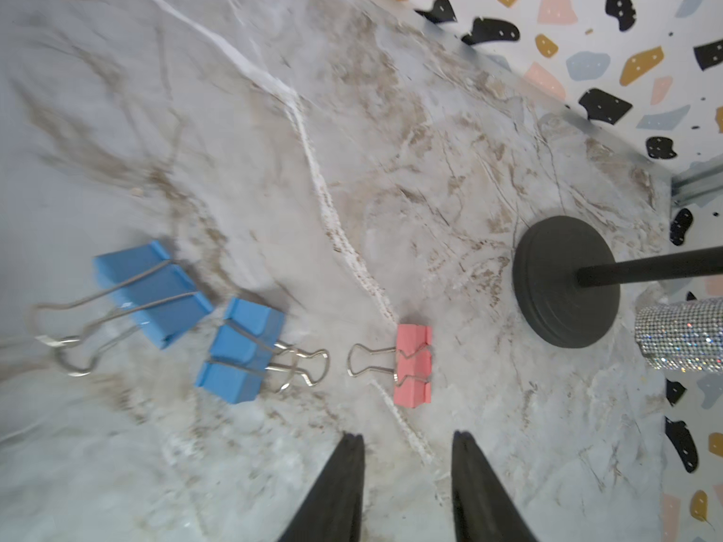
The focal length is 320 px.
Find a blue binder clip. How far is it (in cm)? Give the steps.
Pixel: (246, 343)
Edge pixels: (214, 339), (317, 384)
Size in pixels = √((317 − 214)² + (384 − 339)²) = 112 px
Actual size ≈ 6.6 cm
Depth = focal length × actual size ÷ size in pixels = 320 × 6.6 ÷ 112 = 18.9 cm
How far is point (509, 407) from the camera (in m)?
0.254
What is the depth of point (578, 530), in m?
0.259
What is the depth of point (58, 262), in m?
0.172
